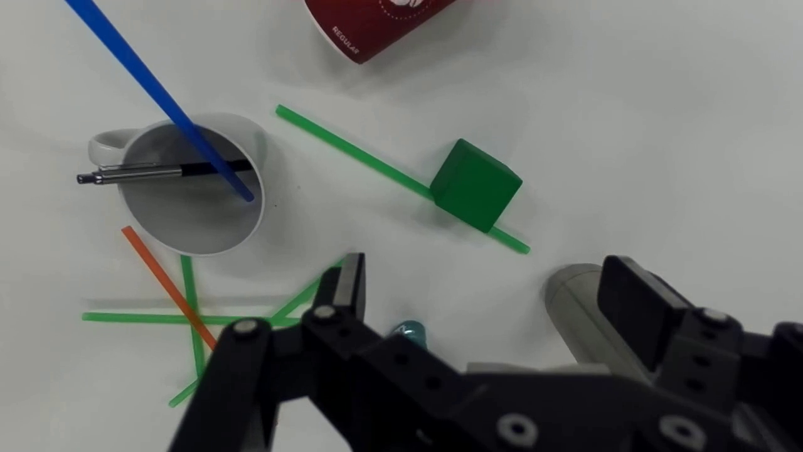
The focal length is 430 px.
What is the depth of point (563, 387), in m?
0.085
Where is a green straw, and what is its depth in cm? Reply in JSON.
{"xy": [285, 113], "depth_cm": 34.7}
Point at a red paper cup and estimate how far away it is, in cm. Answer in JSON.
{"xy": [361, 24], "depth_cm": 27.3}
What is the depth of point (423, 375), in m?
0.086
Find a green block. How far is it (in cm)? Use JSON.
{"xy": [475, 184], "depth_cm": 32.2}
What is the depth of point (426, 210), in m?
0.382
